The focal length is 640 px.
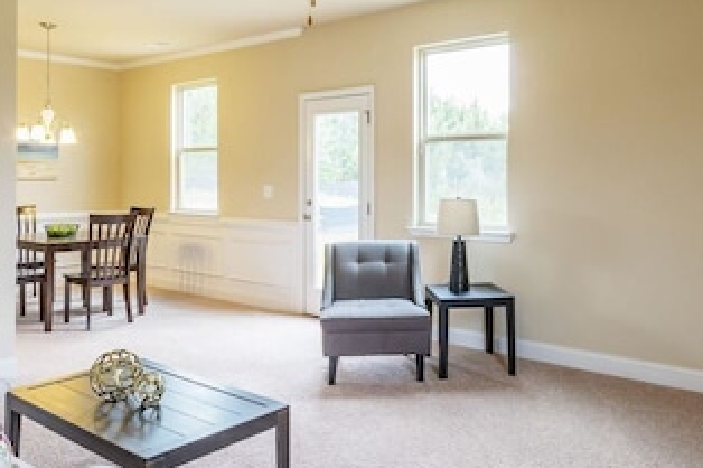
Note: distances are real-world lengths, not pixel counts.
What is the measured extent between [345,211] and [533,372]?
2264mm

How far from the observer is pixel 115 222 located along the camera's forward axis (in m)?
6.01

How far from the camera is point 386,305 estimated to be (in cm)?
422

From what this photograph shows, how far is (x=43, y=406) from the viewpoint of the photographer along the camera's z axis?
259 centimetres

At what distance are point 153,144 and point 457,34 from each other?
4322 mm

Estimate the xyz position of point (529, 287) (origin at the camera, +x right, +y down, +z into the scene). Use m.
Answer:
(1.26, 0.37, 4.47)

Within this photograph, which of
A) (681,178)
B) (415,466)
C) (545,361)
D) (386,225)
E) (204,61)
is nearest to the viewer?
(415,466)

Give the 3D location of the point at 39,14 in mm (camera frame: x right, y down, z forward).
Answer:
(-2628, -1883, 5578)

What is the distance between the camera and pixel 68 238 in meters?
6.10

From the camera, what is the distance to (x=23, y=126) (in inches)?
288

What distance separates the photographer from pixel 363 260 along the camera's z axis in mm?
4540

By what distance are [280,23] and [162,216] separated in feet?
9.47

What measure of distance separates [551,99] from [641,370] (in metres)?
1.85

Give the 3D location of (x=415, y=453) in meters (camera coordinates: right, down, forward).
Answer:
(0.31, 1.01, 3.10)

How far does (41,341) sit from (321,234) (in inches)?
92.7

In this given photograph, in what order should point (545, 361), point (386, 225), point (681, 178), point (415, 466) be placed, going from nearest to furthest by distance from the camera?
1. point (415, 466)
2. point (681, 178)
3. point (545, 361)
4. point (386, 225)

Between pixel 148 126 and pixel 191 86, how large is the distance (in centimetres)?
89

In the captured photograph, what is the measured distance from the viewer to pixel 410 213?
5137 millimetres

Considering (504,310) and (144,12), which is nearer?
(504,310)

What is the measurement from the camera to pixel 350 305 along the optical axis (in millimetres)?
4273

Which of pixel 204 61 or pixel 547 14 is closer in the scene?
pixel 547 14

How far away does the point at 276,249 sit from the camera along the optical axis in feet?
20.8

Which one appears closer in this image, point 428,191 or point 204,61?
point 428,191
